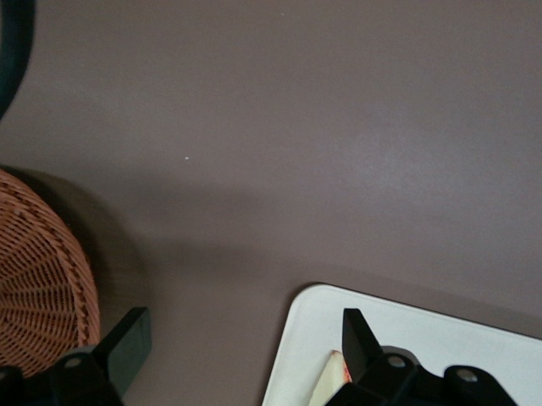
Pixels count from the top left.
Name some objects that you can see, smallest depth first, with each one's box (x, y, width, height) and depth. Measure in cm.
brown wicker basket: [0, 170, 100, 206], 32.4 cm
white cutting board: [263, 285, 279, 121], 34.1 cm
apple slice: [308, 350, 43, 56], 34.6 cm

